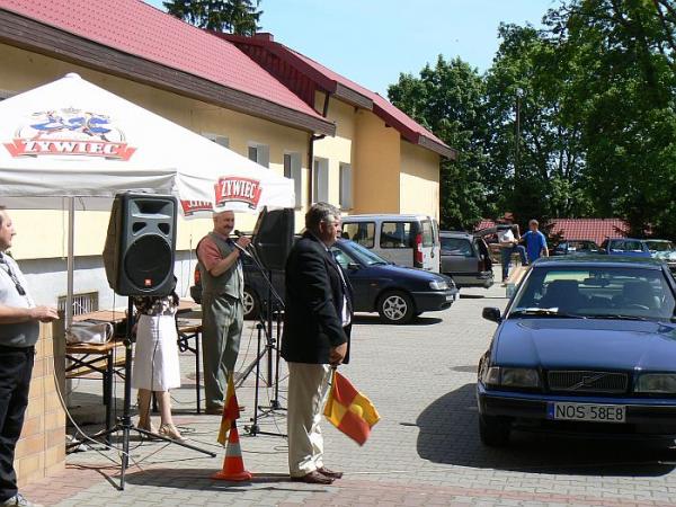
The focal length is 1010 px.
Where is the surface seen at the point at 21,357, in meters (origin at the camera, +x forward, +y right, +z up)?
(5.95, -1.85, -0.61)

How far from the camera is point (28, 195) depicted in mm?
7020

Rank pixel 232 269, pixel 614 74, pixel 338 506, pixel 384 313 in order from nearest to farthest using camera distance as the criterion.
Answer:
pixel 338 506
pixel 232 269
pixel 384 313
pixel 614 74

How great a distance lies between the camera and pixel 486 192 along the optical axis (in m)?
64.7

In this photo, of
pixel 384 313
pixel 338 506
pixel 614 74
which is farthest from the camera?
pixel 614 74

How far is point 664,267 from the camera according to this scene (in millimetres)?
9469

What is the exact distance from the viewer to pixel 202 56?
78.1ft

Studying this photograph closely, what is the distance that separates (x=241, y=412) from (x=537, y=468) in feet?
10.3

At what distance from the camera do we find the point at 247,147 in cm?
2312

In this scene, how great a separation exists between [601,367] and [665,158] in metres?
33.2

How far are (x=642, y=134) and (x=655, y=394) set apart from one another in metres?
33.7

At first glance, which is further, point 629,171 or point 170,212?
point 629,171

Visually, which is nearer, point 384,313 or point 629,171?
point 384,313

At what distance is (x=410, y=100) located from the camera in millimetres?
64812

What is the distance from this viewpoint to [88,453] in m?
7.73

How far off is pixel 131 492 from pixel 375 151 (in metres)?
28.0

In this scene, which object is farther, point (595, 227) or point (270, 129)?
point (595, 227)

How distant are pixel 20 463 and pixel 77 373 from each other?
188cm

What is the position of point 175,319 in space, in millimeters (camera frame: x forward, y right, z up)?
(8805, -1413, -572)

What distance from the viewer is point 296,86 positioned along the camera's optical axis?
93.9 ft

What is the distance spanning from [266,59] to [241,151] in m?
7.90

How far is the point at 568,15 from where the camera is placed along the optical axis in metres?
37.9

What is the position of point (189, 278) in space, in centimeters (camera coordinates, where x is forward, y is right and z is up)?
(2006, -293, -50)
